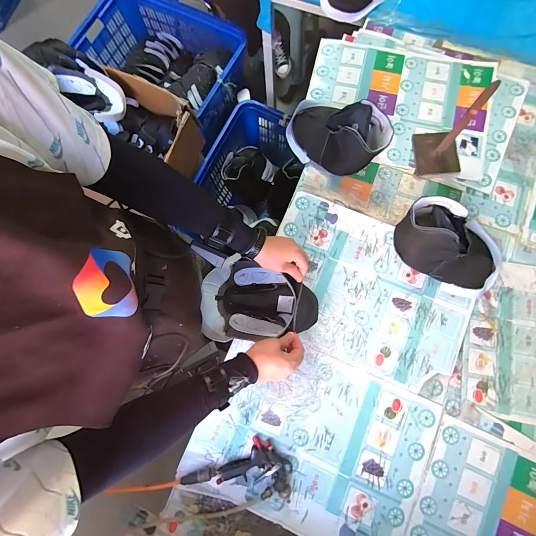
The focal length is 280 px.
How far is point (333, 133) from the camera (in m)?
0.677
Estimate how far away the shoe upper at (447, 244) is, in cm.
67.6
